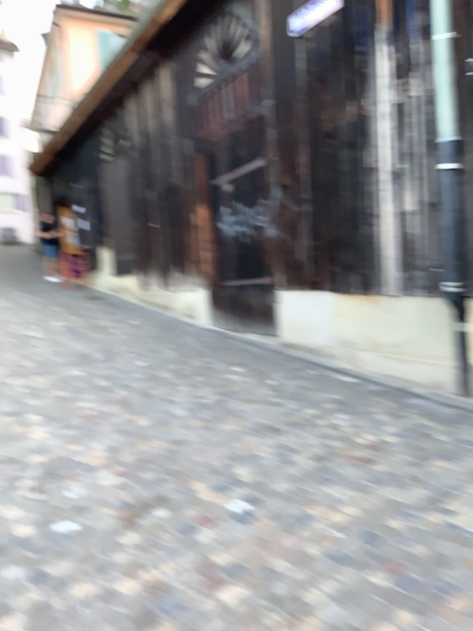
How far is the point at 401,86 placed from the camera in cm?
441

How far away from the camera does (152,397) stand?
456cm

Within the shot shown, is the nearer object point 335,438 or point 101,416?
point 335,438

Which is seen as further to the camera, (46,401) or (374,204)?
(374,204)

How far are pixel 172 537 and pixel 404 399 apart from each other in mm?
2491

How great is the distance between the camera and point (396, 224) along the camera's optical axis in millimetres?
4574

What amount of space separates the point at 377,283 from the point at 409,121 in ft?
4.59

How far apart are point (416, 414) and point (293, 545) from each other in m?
1.91

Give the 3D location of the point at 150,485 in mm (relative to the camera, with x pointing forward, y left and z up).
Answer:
(2967, 476, -989)

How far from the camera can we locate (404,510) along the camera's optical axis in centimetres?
259

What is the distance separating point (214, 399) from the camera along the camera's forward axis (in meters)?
4.48

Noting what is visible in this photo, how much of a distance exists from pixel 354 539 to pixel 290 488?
1.83 feet

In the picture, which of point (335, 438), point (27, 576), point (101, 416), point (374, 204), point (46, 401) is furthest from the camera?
point (374, 204)

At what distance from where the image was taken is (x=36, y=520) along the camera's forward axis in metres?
2.62

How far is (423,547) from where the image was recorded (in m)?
2.29

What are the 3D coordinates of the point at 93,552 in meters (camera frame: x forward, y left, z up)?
(2.35, 0.63, -1.08)

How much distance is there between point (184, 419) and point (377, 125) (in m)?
3.02

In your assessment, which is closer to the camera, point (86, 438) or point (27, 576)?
point (27, 576)

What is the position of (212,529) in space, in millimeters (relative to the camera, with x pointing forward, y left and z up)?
(2490, 111, -1038)

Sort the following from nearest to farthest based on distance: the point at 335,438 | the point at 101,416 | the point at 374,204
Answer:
the point at 335,438
the point at 101,416
the point at 374,204

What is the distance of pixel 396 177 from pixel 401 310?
1147 millimetres

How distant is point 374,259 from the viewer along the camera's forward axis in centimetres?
482

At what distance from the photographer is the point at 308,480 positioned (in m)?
2.94
